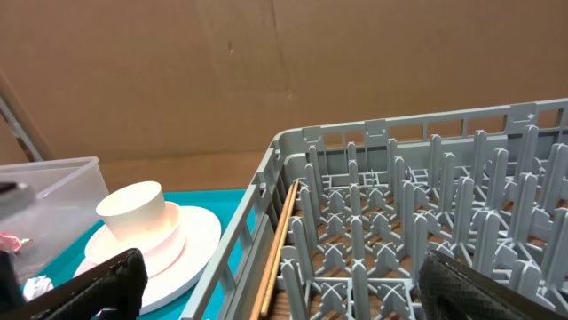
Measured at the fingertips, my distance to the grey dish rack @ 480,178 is 395 mm.
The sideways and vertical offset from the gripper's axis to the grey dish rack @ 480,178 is 266 mm to the right and 112 mm down.
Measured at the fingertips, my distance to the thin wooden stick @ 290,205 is 309 mm.
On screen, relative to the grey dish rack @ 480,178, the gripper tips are lower.
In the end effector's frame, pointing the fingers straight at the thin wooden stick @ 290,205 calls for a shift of 11 mm to the right and 155 mm down.
